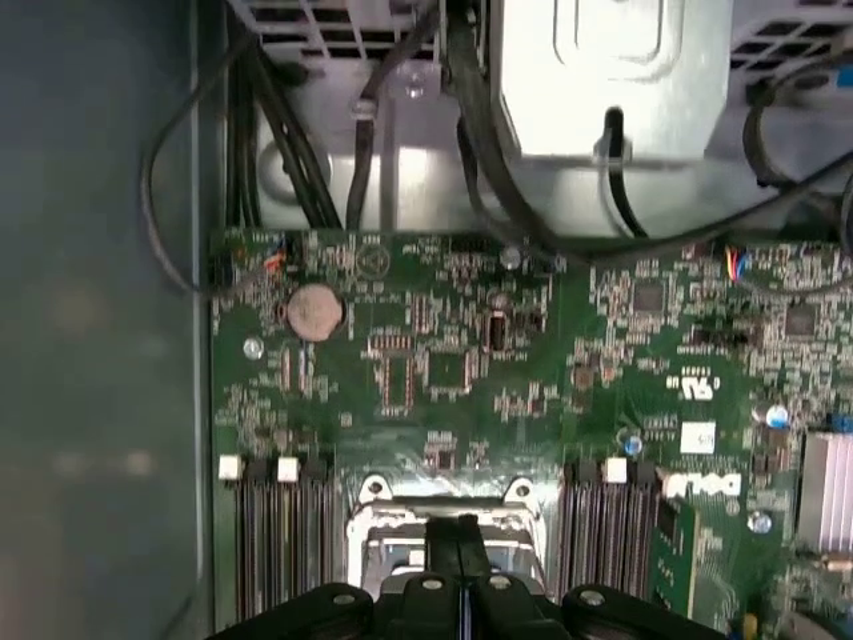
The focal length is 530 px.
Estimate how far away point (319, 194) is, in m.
0.20
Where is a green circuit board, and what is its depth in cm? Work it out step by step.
Pixel: (440, 363)
Endpoints: (213, 305), (799, 459)
Size in the image = sqrt((799 - 213)^2 + (459 - 305)^2) = 606 px
Physical size: about 23.0 cm
Depth = focal length * physical size / size in the image = 530 * 23.0 / 606 = 20.1 cm
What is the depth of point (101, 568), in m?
0.14
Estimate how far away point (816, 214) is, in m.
0.20
